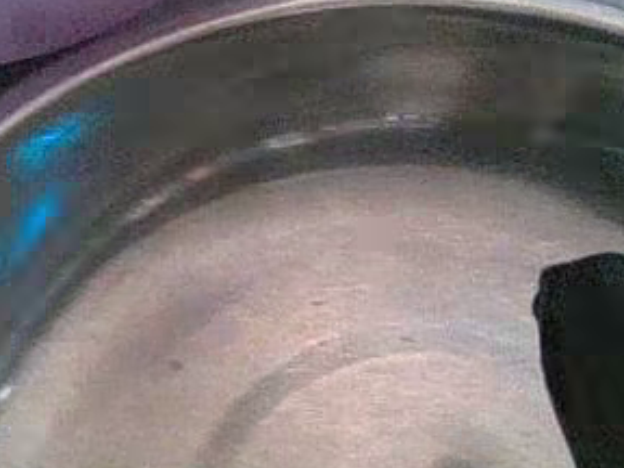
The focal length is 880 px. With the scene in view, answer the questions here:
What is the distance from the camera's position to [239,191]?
0.139 meters

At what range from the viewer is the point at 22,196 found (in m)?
0.117

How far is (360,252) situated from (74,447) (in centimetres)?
5.3

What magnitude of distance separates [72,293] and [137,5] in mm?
50

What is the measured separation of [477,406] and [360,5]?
0.059m

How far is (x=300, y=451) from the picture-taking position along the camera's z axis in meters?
0.120

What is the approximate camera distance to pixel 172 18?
0.405 ft

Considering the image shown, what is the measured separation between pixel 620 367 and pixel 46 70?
81mm

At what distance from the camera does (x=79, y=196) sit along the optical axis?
0.125 meters

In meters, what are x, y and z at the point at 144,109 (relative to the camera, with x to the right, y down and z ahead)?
(-0.025, -0.018, 0.125)

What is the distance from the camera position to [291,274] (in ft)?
0.446

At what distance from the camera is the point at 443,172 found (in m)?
0.143

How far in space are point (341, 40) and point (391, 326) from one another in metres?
0.043

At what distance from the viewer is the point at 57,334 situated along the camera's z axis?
12.3 centimetres

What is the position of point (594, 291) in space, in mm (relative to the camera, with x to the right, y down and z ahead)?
(29, 6, 92)

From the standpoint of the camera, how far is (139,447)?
11.8 cm

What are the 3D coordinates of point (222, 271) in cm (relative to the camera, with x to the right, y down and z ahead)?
(-1.4, 0.6, 13.4)

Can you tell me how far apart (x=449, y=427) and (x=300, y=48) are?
0.059m
